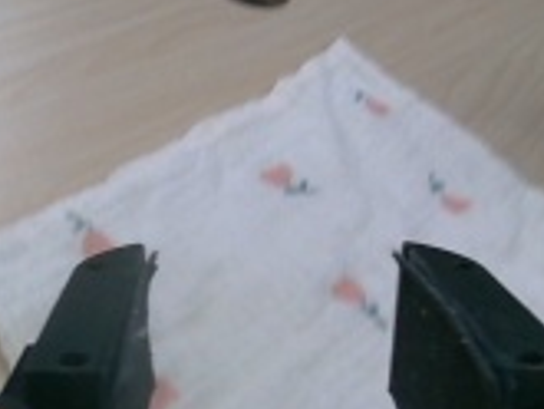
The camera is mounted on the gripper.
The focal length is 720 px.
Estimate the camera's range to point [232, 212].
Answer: 32.8 cm.
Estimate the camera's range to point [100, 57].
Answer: 39.6 cm.
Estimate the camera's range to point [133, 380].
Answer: 8.1 cm.
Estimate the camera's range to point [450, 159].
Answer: 39.7 cm.
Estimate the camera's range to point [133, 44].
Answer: 41.4 cm.
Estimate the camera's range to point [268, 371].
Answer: 26.9 cm.
